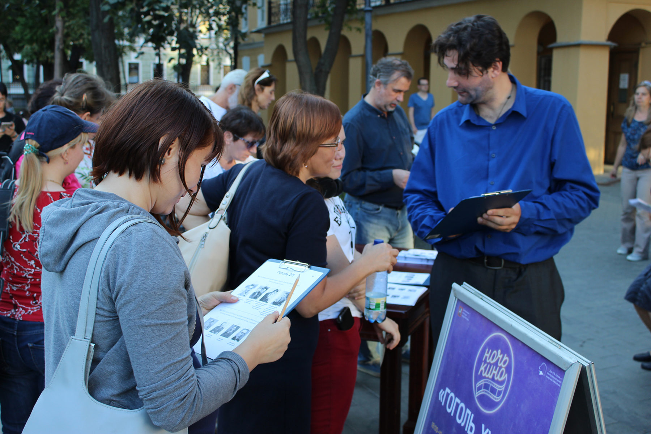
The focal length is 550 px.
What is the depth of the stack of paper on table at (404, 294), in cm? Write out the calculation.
Edges: (387, 285), (427, 289)
Real span ≈ 21.9 cm
Span in pixels = √((427 − 387)² + (289 − 285)²) = 40 px
Depth = focal length × real span / span in pixels = 550 × 21.9 / 40 = 301.1 cm
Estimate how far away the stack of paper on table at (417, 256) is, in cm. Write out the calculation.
Edges: (398, 255), (435, 258)
Real span ≈ 25.6 cm
Span in pixels = √((435 − 398)² + (258 − 255)²) = 37 px
Depth = focal length × real span / span in pixels = 550 × 25.6 / 37 = 380.5 cm
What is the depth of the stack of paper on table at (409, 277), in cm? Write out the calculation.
Edges: (387, 277), (429, 280)
Real span ≈ 24.8 cm
Span in pixels = √((429 − 387)² + (280 − 277)²) = 42 px
Depth = focal length × real span / span in pixels = 550 × 24.8 / 42 = 324.8 cm
